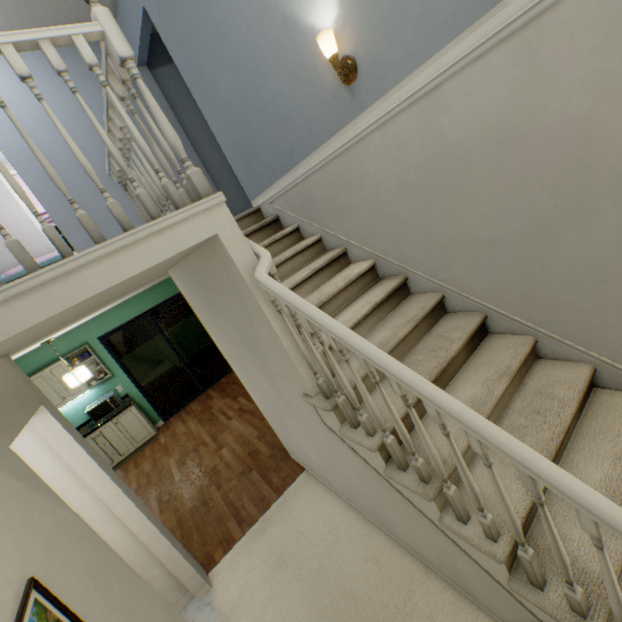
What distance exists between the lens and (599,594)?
1.15m

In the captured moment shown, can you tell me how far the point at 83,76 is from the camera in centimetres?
357

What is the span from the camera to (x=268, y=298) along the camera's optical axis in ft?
5.24

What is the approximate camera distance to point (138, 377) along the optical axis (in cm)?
1241

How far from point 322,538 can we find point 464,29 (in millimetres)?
3466

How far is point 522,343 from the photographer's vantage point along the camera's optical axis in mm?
1955

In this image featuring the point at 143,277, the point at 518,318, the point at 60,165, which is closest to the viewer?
the point at 143,277

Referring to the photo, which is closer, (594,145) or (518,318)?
(594,145)

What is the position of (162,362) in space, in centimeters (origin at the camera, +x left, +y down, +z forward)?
(602, 211, 1264)

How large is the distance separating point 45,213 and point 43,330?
4.70 m

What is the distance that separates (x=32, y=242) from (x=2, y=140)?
7.62 ft

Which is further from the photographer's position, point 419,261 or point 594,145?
point 419,261

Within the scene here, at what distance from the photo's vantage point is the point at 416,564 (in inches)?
84.1

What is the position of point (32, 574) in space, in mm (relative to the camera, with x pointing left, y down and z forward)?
(944, 895, 1055)

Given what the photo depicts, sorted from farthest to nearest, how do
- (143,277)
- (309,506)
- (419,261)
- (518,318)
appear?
1. (309,506)
2. (419,261)
3. (518,318)
4. (143,277)

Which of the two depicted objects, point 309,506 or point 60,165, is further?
point 60,165

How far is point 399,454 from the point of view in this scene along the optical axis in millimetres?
1536

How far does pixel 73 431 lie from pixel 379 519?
7.79ft

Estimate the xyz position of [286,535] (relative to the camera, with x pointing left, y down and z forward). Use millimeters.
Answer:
(223, 2029, 2805)

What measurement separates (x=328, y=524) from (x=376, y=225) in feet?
8.39

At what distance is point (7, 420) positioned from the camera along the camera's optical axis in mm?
1579

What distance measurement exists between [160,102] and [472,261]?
4.17m

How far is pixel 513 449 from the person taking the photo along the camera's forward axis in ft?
2.99
